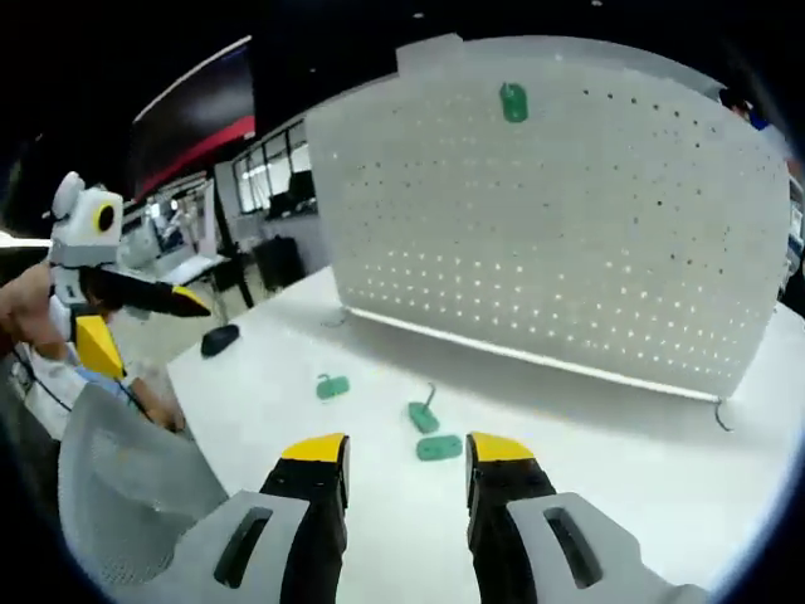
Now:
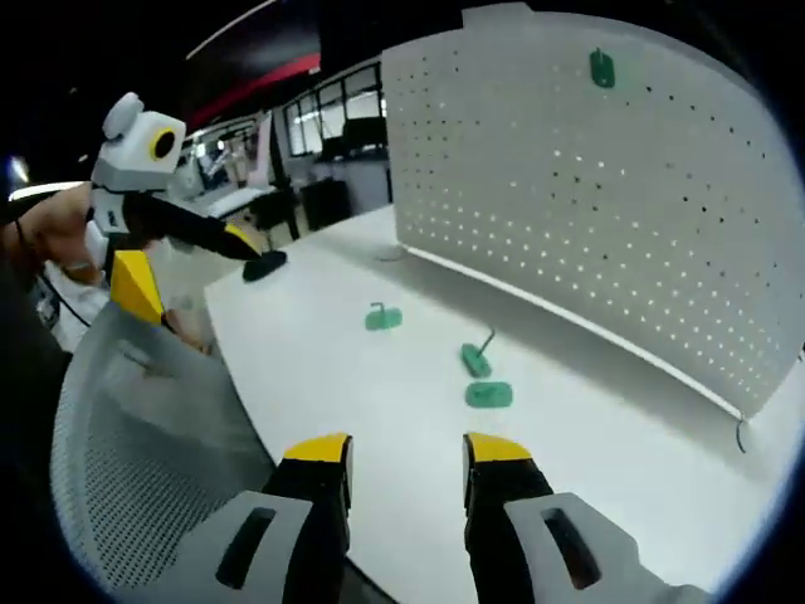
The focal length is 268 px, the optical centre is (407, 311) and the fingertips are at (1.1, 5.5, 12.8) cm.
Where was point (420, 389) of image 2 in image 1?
[372, 451]
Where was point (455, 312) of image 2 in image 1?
[400, 371]
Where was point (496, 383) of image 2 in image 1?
[444, 436]
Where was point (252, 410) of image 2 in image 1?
[225, 482]
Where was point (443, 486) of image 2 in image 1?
[400, 534]
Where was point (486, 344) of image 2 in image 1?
[429, 400]
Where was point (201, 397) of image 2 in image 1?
[177, 475]
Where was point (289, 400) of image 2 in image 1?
[256, 473]
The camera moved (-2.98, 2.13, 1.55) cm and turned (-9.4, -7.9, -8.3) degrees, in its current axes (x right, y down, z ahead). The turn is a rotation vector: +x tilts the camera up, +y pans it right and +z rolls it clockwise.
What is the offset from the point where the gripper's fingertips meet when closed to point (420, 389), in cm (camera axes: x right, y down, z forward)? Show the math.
Match in image 1: (372, 451)
Lens distortion: too large to triangulate
Estimated depth ~ 25.2 cm
Right of the camera ~ 1.3 cm
Down from the camera ~ 7.6 cm
From the fingertips = (right, down, depth) - fingertips = (1.3, 7.6, 25.2) - (1.1, 5.5, 12.8) = (0.2, 2.1, 12.4) cm
Would closing now pinch that exact spot? no
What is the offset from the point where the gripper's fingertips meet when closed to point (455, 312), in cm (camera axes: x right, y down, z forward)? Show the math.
Match in image 1: (400, 371)
Lens distortion: small
Without the rotation = (400, 371) rotated by (9.4, 7.9, 8.3) degrees = (431, 327)
Shift in x = 431 - 455 = -24 px
Pixels from centre = 431 - 407 = 24 px
Depth = (focal length * move right - pixels from centre * move ahead) / shift = (268 * (-2.98) - 24 * 1.55) / (-24) = (-798.64 - 37.2) / (-24) = -835.84 / (-24) = 34.8 cm
Right of the camera ~ 6.4 cm
Down from the camera ~ 0.2 cm
From the fingertips = (right, down, depth) - fingertips = (6.4, 0.2, 34.8) - (1.1, 5.5, 12.8) = (5.3, -5.3, 22.0) cm
Would closing now pinch that exact spot? no
